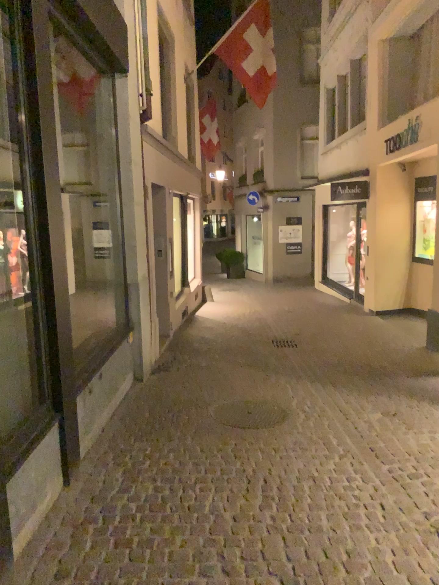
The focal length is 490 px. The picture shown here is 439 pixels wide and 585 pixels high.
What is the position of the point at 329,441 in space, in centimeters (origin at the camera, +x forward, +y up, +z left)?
(373, -118, -84)

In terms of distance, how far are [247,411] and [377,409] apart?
3.82 ft

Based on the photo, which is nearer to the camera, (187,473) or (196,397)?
(187,473)

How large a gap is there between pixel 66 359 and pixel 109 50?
275cm

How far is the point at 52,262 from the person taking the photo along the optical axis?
9.33 ft

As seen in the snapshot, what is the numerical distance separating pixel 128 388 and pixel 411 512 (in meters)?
2.98

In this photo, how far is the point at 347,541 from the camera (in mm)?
2475

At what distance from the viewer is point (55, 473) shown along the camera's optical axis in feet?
9.55

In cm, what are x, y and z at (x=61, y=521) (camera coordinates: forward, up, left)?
(265, -127, 85)

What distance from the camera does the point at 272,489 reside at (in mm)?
2996

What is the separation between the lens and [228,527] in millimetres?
2586

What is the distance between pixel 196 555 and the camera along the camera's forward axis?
7.75ft

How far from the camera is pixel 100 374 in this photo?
4.05 m

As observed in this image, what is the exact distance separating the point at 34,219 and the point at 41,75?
801mm

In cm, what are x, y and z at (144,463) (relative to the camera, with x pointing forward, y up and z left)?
(334, -121, 51)

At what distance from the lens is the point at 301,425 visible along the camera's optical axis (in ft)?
13.3

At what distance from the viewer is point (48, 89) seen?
2775mm

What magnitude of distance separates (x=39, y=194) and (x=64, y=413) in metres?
1.31

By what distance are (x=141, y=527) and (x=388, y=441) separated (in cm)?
202
